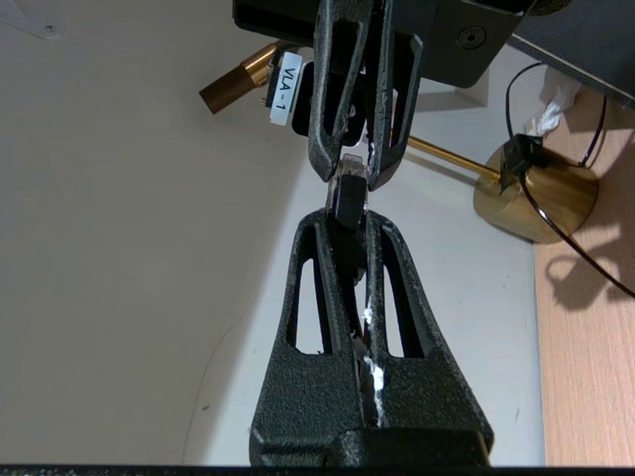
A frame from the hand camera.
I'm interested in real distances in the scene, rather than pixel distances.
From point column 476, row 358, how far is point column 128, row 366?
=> Roughly 14.7 in
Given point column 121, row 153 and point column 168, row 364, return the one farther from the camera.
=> Point column 121, row 153
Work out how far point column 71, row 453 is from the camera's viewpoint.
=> Roughly 14.5 in
